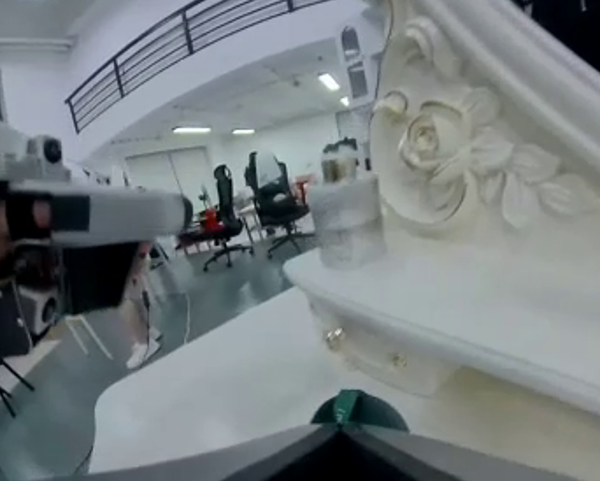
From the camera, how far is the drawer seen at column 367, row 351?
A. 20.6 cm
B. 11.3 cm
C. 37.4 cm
A. 20.6 cm
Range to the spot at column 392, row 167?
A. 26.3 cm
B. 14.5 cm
A. 26.3 cm
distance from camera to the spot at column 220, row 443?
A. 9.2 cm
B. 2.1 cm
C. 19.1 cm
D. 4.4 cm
C. 19.1 cm
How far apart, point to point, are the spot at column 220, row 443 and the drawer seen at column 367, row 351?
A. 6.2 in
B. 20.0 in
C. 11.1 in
A. 6.2 in
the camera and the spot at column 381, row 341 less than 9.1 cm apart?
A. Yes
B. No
B. No
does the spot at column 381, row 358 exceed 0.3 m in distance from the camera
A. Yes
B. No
B. No
